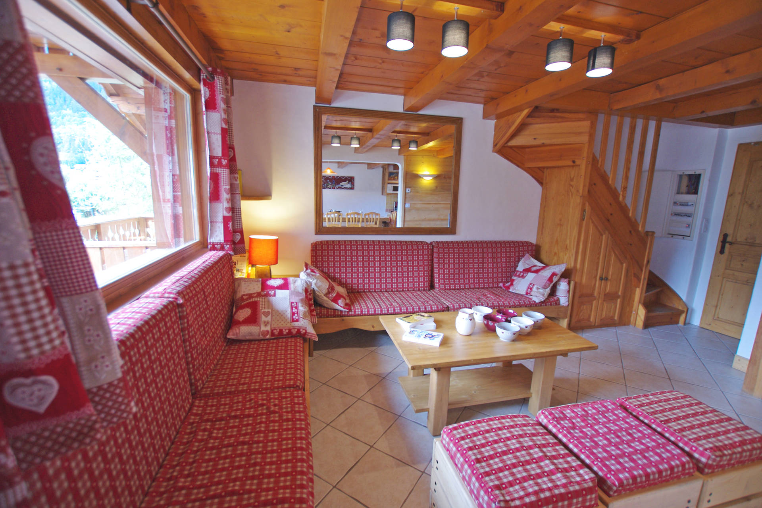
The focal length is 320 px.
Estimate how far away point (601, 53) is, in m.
1.813
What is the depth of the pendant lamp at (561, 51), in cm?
181.8
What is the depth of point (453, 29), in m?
1.607
